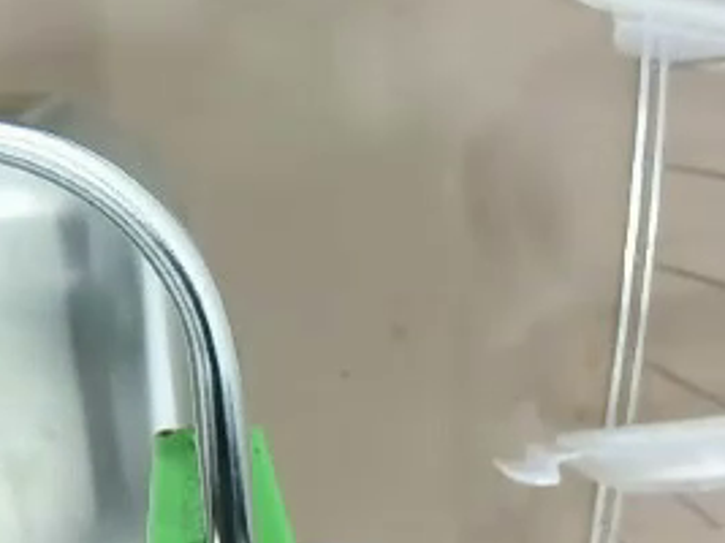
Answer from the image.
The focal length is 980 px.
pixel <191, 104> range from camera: 36.4 cm
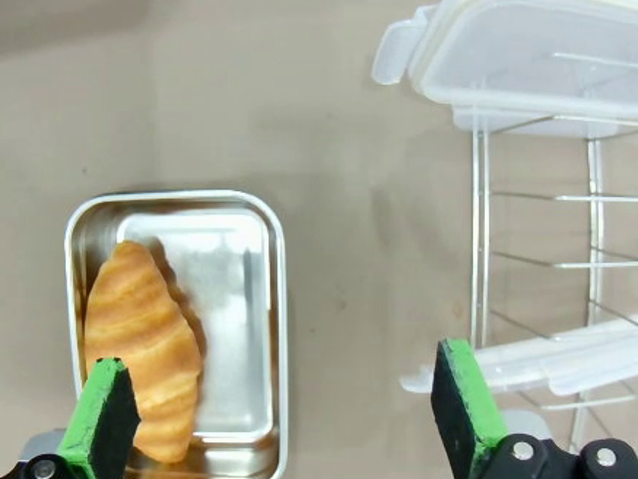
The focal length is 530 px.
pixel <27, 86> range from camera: 32.5 cm
